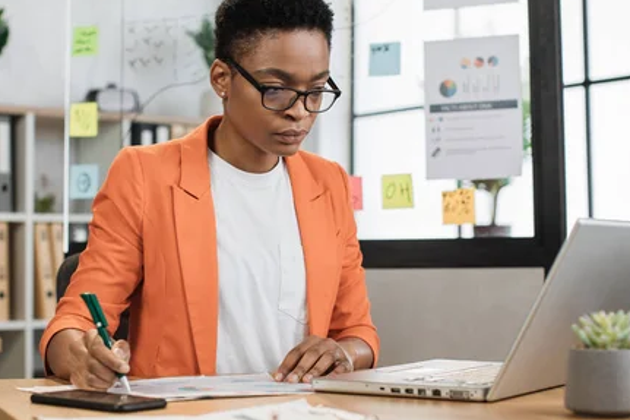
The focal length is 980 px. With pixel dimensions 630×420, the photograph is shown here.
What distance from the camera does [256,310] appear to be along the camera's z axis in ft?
6.00

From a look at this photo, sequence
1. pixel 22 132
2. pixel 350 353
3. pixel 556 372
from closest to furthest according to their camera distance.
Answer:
pixel 556 372 < pixel 350 353 < pixel 22 132

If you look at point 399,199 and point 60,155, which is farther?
point 60,155

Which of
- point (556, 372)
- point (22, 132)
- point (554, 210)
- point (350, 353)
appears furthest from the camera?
point (22, 132)

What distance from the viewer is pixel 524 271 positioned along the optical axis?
2.47 m

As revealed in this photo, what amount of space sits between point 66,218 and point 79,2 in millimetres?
775

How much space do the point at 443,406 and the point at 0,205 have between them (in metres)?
2.95

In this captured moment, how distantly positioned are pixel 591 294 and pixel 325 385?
1.20ft

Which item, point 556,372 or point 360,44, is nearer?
point 556,372

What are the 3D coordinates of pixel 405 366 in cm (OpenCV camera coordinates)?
(14, 24, 152)

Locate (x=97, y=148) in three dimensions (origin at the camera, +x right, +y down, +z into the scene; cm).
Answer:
(-77, -22, 341)

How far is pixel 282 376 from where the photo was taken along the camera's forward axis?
1.41 meters

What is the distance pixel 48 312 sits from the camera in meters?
3.88

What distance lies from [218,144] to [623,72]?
144cm

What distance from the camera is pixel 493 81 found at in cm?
257

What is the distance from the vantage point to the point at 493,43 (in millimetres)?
2563

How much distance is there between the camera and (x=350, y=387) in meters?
1.29

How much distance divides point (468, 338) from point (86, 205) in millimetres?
1576

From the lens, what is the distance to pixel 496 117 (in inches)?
101

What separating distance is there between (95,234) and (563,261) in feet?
2.98

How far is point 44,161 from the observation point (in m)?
4.21

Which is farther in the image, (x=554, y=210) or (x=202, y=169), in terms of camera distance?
(x=554, y=210)

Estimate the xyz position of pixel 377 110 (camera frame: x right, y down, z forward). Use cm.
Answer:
(18, -28, 275)
